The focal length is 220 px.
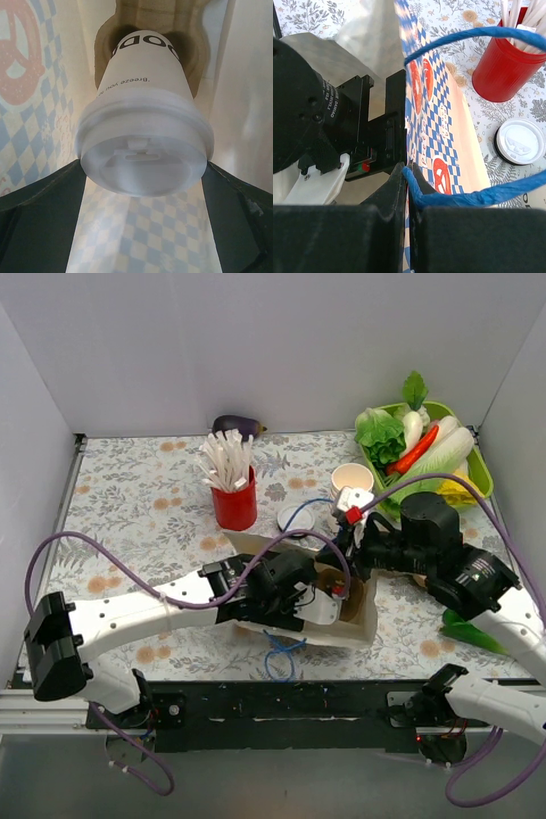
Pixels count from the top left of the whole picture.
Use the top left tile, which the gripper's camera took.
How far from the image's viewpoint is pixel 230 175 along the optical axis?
0.110m

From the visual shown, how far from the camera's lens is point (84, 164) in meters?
0.132

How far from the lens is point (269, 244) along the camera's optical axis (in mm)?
65

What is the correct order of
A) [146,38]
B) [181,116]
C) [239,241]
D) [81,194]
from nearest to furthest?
[239,241]
[181,116]
[81,194]
[146,38]

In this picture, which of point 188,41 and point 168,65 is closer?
point 168,65

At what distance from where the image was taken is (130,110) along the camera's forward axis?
11.2 centimetres

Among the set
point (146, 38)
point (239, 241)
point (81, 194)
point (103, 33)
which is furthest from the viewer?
point (103, 33)

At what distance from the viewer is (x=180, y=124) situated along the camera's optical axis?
11.3cm

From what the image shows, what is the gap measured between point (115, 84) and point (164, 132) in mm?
47

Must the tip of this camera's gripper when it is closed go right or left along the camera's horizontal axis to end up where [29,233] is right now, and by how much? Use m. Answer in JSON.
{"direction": "left", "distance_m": 0.042}

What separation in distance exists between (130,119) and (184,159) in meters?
0.039

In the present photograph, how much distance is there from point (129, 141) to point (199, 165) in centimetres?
4.4

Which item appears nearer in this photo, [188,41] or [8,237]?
[8,237]

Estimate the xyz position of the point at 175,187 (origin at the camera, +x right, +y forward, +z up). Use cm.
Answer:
(2.6, 14.6, -3.4)

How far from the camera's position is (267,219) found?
0.218ft

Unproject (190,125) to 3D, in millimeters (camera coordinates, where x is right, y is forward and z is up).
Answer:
(28, 117, 6)

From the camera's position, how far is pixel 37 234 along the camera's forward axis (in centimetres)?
8.3

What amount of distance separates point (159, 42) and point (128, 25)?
0.117 ft

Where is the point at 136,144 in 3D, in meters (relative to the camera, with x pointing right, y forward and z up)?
(0.000, 0.116, -0.004)

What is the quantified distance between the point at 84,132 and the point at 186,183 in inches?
2.81

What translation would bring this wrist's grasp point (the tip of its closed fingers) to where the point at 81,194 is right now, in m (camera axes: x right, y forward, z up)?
(-0.039, -0.012, -0.016)

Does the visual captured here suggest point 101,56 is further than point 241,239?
Yes

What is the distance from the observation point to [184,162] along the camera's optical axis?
0.126m

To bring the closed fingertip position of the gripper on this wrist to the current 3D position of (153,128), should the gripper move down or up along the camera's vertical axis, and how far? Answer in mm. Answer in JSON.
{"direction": "up", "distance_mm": 23}

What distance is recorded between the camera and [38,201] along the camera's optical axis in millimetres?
84

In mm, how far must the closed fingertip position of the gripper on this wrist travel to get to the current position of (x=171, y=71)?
65

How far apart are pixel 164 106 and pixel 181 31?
107 millimetres
